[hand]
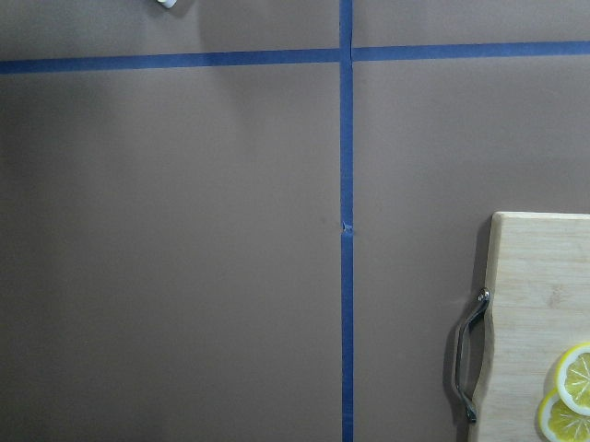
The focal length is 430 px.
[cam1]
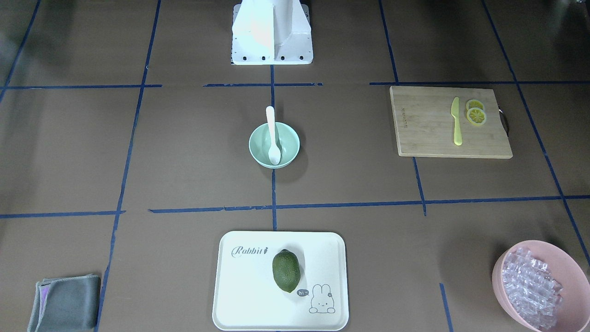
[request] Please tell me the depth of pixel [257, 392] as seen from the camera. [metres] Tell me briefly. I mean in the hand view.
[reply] Somewhere near 0.351 m.
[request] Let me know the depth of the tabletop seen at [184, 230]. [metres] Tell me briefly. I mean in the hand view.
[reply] 0.330 m.
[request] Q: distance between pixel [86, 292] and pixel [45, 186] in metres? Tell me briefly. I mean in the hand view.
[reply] 0.088 m or so.
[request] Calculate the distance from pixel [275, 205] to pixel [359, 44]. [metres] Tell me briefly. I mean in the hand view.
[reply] Around 0.130 m.
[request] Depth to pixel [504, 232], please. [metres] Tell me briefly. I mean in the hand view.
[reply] Approximately 0.307 m.
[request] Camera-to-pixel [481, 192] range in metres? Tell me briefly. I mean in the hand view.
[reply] It's 0.316 m away.
